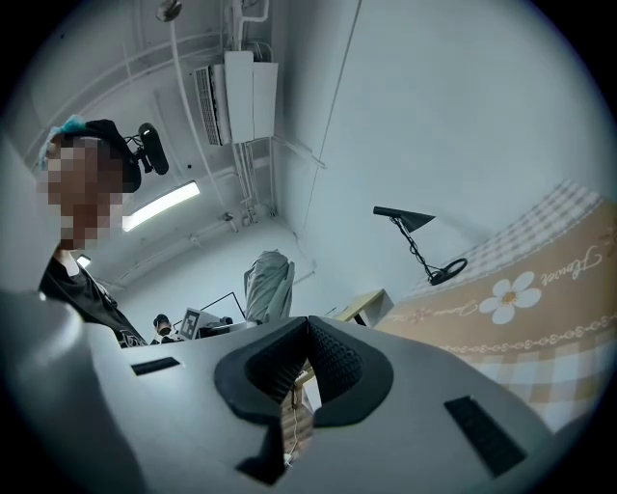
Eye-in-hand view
- Who is nearer to the camera, the point at <180, 245> or the umbrella at <270, 285>?
- The umbrella at <270, 285>
- From where this photo was taken, how far away is the point at <315, 196>?
- 1.80 m
- What depth does the camera see the point at <278, 152> at?
- 2.03 m
- The point at <400, 263> — depth?
- 1.11 m
- Give me the range from the camera to the point at <268, 117>.
- 1.32 m
- How much distance separates the camera from the point at <330, 216>?
- 1.73 m
- Estimate the real-world distance between the umbrella at <270, 285> and the point at <180, 245>.
- 3.20 m
